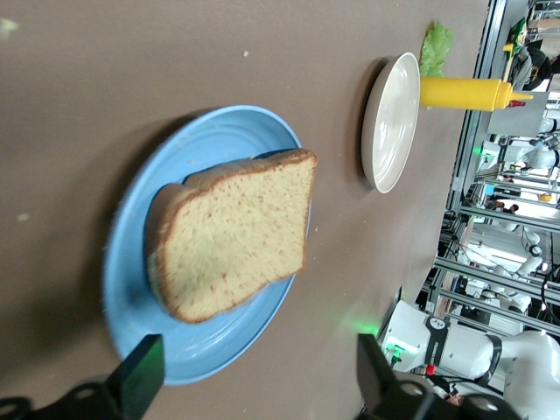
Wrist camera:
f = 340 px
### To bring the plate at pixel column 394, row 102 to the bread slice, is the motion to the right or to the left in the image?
left

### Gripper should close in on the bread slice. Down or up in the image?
up

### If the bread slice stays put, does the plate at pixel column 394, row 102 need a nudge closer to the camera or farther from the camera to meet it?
closer

